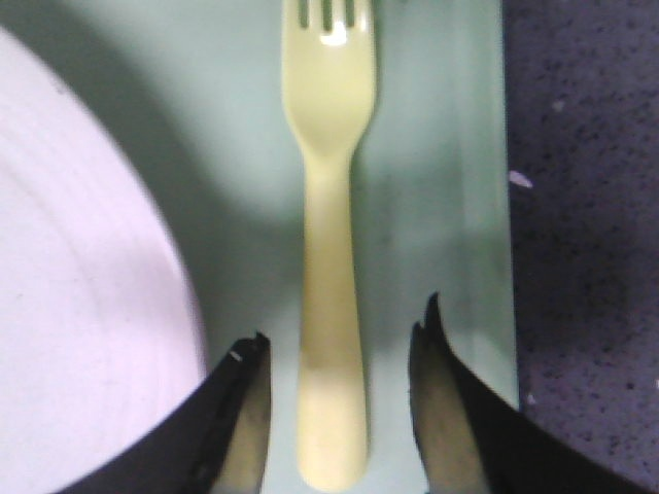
Estimate the left/right move needed to align the gripper with the pale yellow fork located at 327,66. Answer in millimeters. -> 3 to the left
Along the gripper's forward direction, how far do the fingertips have left to the pale yellow fork located at 327,66, in millimeters? Number only. -> 42
Find how much the pale yellow fork located at 327,66 is above or below the end effector axis, per the wrist camera. Answer in millimeters. -> 65 up
